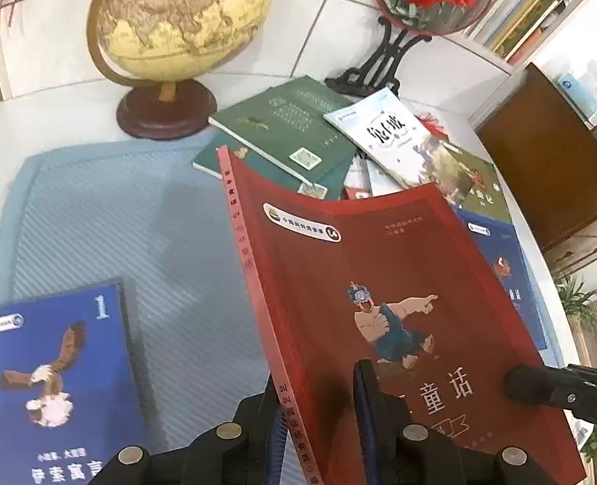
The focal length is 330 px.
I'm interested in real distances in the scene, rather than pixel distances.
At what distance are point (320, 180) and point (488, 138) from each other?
2.009 feet

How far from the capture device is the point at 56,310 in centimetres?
22.3

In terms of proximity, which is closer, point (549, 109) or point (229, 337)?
point (229, 337)

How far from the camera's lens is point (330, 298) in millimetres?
151

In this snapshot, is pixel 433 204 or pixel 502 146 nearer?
pixel 433 204

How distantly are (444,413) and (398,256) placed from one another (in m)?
0.093

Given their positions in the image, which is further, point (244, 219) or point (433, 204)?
point (433, 204)

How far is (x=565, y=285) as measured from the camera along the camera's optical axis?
1511mm

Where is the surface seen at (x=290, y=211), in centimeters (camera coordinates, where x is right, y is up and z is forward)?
(-0.4, 1.7, 17.4)

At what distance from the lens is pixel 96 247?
10.66 inches

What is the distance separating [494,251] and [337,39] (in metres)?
0.430

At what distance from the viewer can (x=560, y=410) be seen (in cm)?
12.1

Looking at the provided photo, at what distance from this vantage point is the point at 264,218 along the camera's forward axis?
0.148 m

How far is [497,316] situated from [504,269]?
34.3cm

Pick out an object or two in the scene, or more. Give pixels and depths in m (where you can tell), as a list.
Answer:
- blue mat (111,218): 0.291 m
- brown cabinet (553,164): 0.555 m
- globe (176,10)
- blue book (54,377): 0.192 m
- thin red book (378,271): 0.180 m

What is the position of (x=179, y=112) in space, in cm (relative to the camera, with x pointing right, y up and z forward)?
(-15.4, 17.1, 38.1)

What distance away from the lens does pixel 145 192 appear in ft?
1.042

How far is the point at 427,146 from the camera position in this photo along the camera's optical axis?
1.624ft
